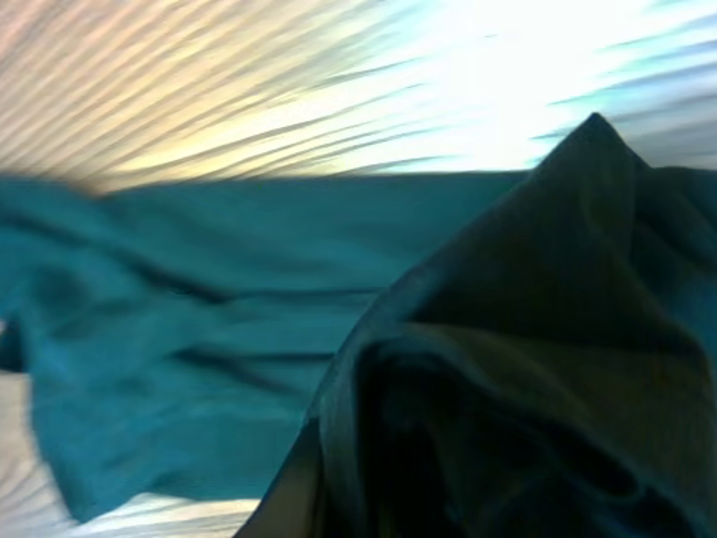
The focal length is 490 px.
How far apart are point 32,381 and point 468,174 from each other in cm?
27.4

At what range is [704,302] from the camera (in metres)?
0.149

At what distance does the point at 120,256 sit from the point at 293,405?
0.369 feet

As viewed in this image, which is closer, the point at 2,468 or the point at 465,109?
the point at 465,109

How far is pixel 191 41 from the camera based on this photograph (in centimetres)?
20.4

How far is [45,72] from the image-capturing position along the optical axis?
24.0cm

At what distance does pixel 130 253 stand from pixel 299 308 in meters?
0.091

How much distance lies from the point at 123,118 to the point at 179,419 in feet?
0.502

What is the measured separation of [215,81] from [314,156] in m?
0.056

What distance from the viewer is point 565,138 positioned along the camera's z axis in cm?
16.0

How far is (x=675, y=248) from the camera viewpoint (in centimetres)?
15.0

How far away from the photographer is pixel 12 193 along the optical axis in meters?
0.257

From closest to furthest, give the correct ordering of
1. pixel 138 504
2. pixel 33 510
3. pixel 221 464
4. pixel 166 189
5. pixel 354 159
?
pixel 354 159 → pixel 166 189 → pixel 221 464 → pixel 138 504 → pixel 33 510

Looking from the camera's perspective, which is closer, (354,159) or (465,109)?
(465,109)

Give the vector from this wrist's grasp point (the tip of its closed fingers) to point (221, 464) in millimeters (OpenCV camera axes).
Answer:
(-69, 66, 154)

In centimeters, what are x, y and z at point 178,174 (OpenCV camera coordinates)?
(-8.4, -4.4, 22.5)

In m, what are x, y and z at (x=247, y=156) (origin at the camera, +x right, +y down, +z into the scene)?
(-0.048, -0.049, 0.208)

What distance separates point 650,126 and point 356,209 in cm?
10.3

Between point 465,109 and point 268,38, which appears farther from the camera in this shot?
point 268,38

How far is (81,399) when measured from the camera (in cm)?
27.2

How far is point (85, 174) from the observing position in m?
0.248

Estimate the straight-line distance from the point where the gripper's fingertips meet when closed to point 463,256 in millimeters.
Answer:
65

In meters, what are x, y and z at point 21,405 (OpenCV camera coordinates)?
(-0.231, 0.094, 0.326)

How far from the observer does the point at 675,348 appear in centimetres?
14.4

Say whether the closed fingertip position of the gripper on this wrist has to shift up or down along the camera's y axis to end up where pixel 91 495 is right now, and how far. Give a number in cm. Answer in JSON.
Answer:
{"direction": "down", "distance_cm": 10.6}

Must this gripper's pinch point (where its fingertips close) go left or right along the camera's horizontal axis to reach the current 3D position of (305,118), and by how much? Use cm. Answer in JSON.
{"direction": "left", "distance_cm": 1.9}

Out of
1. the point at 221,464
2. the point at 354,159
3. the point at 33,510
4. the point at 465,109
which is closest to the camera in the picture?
the point at 465,109
